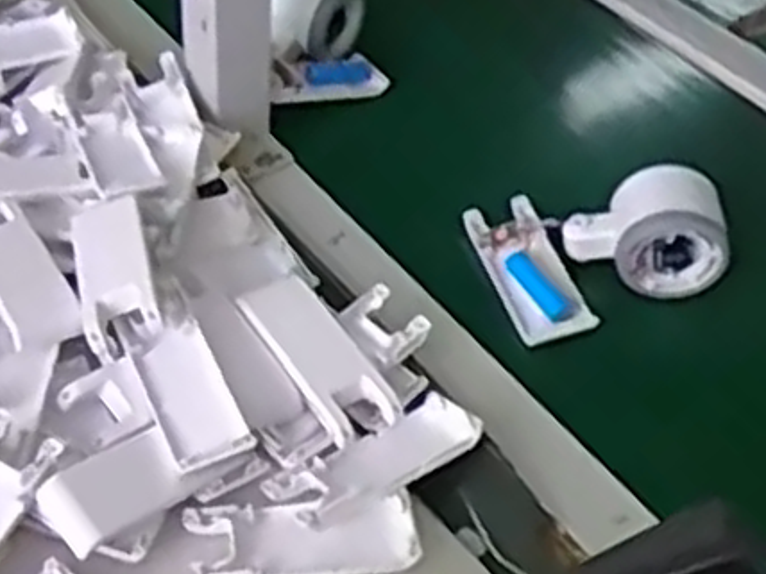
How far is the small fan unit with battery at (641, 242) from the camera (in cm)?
65.6
